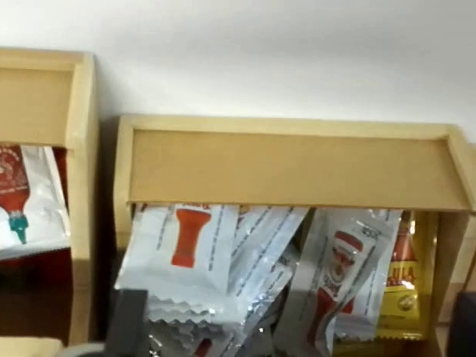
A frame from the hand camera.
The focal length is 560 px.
Operator: What's the depth to the yellow packet at pixel [405, 307]? Reply in plain English.
Robot: 11.0 in from the camera.
Operator: How much length does the yellow packet at pixel [405, 307] have? Reply in plain English.
Robot: About 2.5 in, I think.
